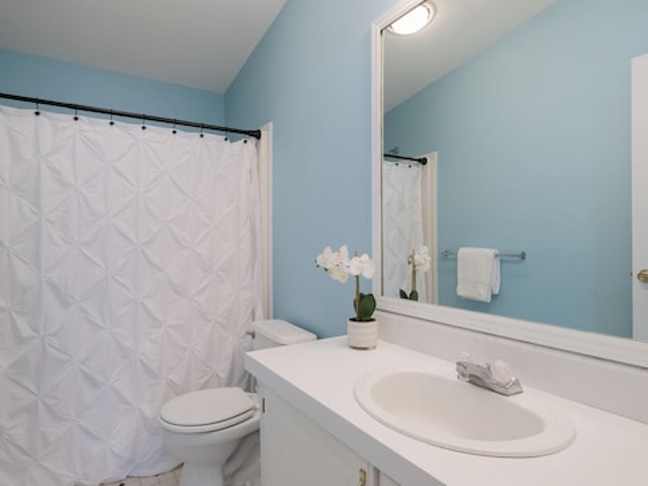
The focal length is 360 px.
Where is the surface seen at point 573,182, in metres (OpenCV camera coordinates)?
(0.59, -0.14, 0.87)

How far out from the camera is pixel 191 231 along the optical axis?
204 centimetres

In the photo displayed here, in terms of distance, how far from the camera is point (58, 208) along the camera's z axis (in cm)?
174

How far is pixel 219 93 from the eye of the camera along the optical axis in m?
3.01

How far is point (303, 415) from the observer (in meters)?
0.92

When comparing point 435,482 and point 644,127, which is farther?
point 644,127

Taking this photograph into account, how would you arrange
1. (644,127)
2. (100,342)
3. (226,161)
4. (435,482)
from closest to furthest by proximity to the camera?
(435,482) < (644,127) < (100,342) < (226,161)

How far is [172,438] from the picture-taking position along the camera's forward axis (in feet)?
5.07

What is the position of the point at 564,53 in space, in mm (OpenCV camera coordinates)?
(578, -456, 886)

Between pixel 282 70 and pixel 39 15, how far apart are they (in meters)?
1.39

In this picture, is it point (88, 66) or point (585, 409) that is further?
point (88, 66)

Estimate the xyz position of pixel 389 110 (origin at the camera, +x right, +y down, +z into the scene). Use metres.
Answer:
(0.24, -0.49, 1.35)

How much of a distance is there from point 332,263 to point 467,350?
509 millimetres

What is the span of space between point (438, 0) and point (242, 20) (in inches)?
54.8

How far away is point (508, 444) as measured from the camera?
63 cm

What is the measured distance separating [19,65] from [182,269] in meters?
1.80

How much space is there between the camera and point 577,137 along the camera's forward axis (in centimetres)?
86

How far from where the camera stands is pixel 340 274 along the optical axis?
129 cm

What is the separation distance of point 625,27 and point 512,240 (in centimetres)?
51

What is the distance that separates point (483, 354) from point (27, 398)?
2.01m

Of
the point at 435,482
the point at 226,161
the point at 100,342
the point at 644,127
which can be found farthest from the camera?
the point at 226,161

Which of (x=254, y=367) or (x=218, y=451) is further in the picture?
(x=218, y=451)

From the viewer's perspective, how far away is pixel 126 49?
235 centimetres
